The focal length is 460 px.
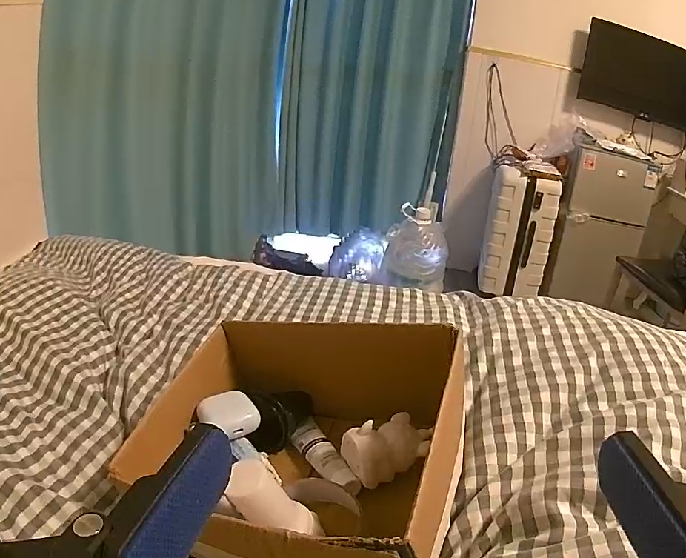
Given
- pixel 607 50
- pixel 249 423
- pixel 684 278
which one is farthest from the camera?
pixel 607 50

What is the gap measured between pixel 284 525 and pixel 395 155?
212.0 cm

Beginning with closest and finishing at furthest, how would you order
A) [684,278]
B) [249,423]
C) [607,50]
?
[249,423], [684,278], [607,50]

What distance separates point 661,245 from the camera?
5.978 ft

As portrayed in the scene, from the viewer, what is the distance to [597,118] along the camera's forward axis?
1.921 metres

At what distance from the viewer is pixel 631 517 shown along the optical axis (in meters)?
0.077

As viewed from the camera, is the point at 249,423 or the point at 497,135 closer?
the point at 249,423

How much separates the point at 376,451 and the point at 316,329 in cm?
11.1

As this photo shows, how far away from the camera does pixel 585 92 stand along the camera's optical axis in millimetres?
1866

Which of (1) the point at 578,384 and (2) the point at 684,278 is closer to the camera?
(1) the point at 578,384

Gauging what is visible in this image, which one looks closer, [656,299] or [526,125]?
[656,299]

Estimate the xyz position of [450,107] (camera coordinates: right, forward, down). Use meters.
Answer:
(0.503, 2.082, -0.853)

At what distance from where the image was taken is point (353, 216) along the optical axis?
7.881 ft

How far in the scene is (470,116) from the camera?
2096mm

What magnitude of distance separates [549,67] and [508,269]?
1.045m

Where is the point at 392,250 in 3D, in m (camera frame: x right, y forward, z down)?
(0.201, 1.858, -0.119)

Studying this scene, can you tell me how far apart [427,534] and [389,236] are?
1.700m

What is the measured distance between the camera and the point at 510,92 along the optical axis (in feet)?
6.565

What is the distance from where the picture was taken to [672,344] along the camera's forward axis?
0.376 meters

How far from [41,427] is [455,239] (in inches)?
87.97

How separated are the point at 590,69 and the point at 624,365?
6.727ft

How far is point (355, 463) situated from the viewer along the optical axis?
0.336 m

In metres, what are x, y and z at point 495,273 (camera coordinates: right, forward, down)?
(0.686, 1.976, -0.029)
